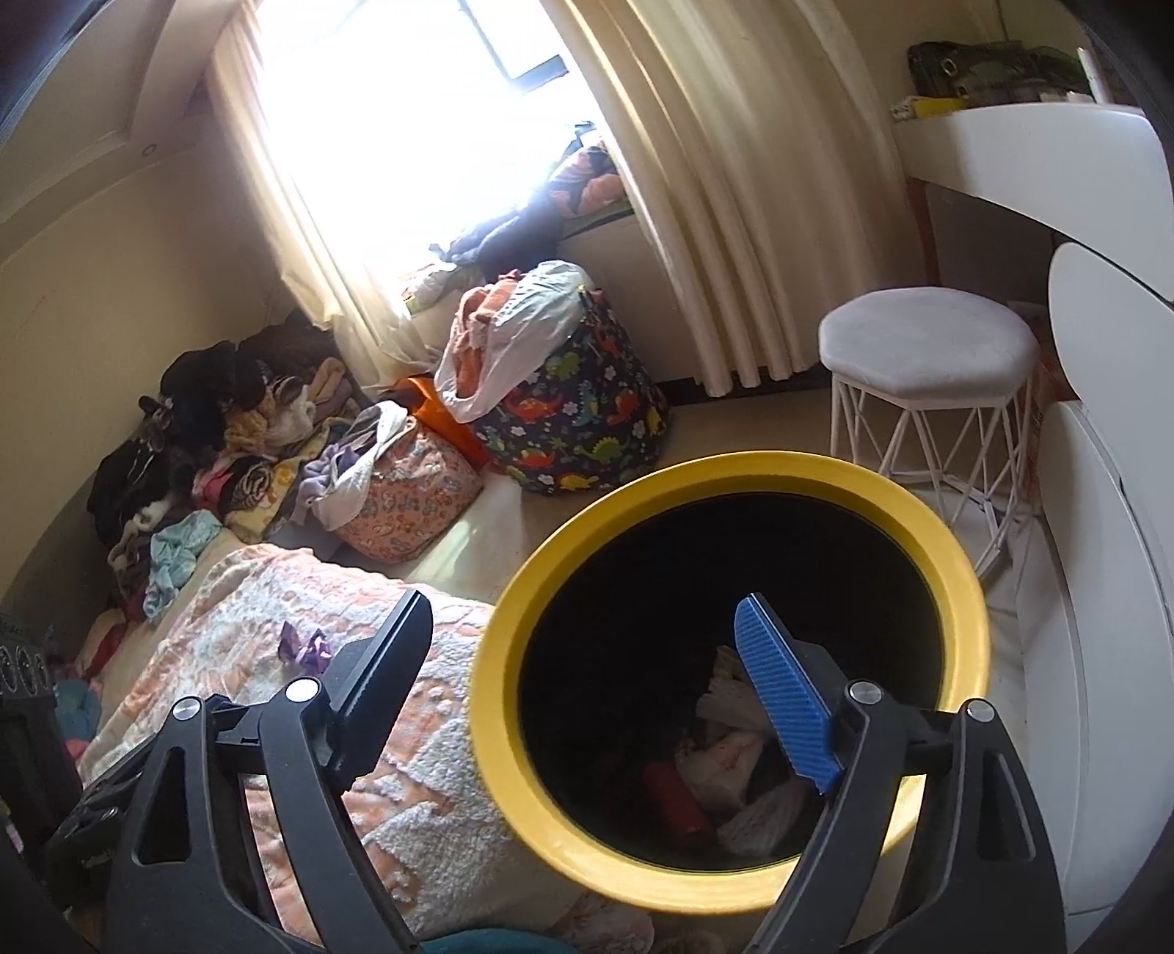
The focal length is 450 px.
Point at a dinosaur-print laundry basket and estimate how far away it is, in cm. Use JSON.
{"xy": [585, 422], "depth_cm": 112.2}
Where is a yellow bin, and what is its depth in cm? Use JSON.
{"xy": [601, 637], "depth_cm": 30.4}
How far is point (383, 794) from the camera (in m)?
0.218
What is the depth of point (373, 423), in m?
1.457
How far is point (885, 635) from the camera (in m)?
0.227
